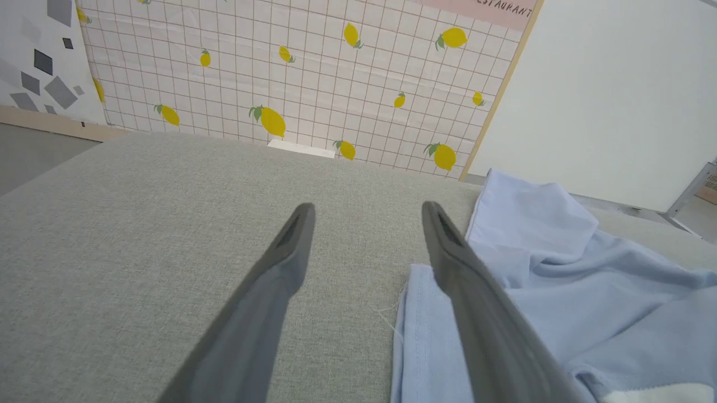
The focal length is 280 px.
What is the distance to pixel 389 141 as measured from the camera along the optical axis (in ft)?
3.012

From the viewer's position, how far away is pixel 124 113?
894mm

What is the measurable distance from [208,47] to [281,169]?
66.0 cm

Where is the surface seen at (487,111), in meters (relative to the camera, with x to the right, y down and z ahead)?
(0.409, -0.251, 0.856)

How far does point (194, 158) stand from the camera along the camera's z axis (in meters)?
0.346

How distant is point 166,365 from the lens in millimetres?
152

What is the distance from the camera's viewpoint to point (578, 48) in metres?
0.901

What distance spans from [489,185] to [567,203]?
0.321ft

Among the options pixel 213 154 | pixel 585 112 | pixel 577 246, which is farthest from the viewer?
pixel 585 112

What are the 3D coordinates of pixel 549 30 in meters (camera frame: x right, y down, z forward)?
(0.632, -0.529, 0.877)

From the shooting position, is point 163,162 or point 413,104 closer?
point 163,162

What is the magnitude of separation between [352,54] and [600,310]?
0.774 metres

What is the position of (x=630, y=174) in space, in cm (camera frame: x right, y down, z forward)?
(120.2, -7.0, 115.6)

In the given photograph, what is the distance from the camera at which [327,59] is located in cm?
78.8

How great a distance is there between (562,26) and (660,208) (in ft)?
3.545

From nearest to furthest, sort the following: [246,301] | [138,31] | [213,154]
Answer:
[246,301], [213,154], [138,31]

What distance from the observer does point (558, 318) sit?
224 mm

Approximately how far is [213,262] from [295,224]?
160mm

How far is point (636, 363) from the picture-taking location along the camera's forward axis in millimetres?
186

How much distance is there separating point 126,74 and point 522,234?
1.123m

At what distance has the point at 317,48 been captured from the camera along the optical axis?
2.532 feet

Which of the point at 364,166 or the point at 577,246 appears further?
the point at 364,166

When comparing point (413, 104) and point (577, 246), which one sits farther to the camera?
point (413, 104)
